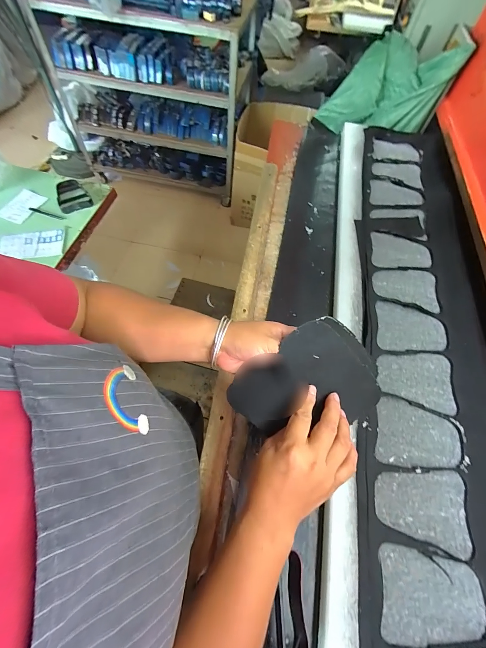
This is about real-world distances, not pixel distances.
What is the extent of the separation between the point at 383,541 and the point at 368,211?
2.294ft

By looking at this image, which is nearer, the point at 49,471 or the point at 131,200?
the point at 49,471

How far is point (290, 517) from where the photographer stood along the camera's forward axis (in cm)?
28.7

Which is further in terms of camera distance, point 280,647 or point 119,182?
point 119,182

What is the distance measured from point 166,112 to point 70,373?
2039 mm

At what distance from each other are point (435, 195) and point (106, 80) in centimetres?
163.3

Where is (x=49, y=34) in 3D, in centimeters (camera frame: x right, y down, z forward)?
(-91.2, -136.7, 134.8)

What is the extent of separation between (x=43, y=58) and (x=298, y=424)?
2.070 meters

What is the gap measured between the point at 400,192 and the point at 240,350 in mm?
723

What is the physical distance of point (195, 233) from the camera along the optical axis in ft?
7.375

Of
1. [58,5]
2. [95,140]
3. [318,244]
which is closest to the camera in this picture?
[318,244]

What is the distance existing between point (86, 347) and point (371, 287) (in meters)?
0.566

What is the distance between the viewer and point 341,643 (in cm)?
34.9

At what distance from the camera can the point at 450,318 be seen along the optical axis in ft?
1.921

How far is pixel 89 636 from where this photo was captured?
166 mm

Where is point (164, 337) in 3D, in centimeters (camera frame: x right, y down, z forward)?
(-9.7, 1.6, 35.1)

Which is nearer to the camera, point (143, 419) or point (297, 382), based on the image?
point (143, 419)

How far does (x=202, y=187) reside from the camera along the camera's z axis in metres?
2.063

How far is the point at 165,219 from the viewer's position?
2.216 m

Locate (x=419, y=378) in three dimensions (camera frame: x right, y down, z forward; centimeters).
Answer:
(32.3, 10.1, 52.4)

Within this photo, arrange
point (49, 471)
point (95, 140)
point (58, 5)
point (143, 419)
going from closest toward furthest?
1. point (49, 471)
2. point (143, 419)
3. point (58, 5)
4. point (95, 140)

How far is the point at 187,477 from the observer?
31.0 centimetres

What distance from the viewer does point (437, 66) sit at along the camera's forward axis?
0.857 m
